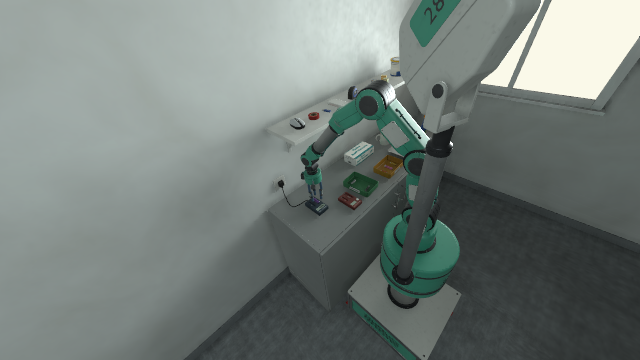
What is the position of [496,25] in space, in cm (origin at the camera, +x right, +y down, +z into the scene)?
(26.4, -23.1, 33.7)

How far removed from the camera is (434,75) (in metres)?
0.462

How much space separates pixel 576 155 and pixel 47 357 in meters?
3.416

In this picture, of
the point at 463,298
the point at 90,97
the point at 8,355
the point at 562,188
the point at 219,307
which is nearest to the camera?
the point at 90,97

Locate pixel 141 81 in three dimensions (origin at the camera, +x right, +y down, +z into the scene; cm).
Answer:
(-62.0, -34.2, 78.5)

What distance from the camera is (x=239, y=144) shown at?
1.149 metres

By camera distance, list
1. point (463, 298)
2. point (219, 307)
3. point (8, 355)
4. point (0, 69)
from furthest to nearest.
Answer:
point (463, 298) > point (219, 307) > point (8, 355) > point (0, 69)

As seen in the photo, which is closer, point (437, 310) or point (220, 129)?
point (220, 129)

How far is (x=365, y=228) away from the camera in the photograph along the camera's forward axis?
145.6 centimetres

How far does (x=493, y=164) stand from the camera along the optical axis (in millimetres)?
2273

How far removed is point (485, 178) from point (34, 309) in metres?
3.259

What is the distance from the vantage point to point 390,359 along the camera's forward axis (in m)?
1.468

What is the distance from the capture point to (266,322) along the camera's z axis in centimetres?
170.4

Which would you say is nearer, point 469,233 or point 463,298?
point 463,298

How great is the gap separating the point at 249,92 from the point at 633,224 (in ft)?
9.777

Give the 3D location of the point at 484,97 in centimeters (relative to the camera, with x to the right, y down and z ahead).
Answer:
(148.6, -74.5, 204.0)

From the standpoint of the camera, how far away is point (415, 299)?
55.64 inches

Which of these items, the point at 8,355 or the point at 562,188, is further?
the point at 562,188

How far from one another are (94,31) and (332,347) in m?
1.963

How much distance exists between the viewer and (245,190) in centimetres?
129.6

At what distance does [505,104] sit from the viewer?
195.8 cm

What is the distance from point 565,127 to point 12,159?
9.983 feet

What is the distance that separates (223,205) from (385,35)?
1.577 metres
